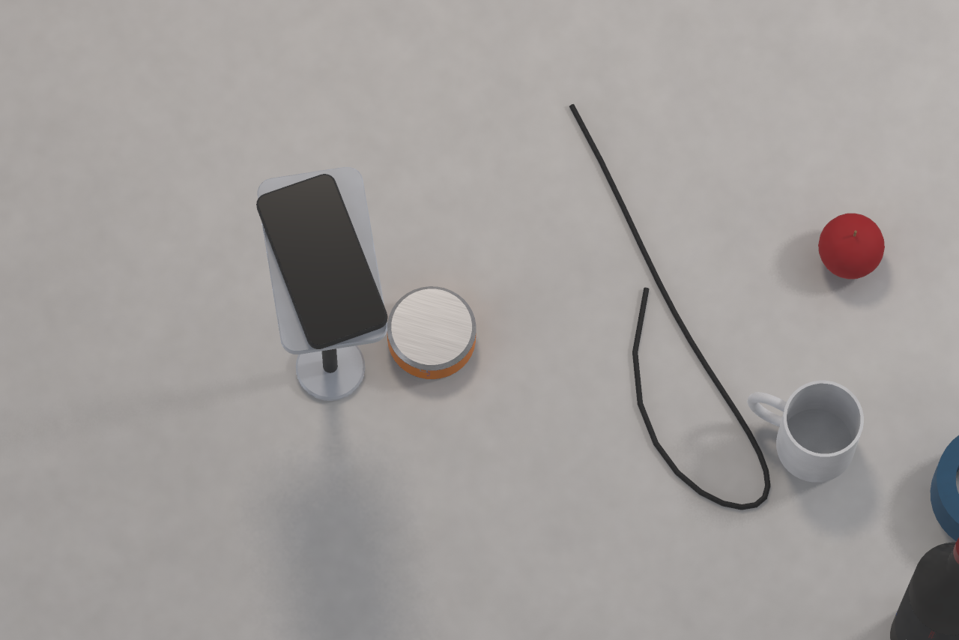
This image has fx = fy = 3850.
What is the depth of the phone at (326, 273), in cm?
357.0
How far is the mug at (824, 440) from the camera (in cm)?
368.6
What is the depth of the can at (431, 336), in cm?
372.4
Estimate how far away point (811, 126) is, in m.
3.77
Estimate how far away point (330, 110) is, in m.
3.77
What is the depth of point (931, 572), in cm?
339.8
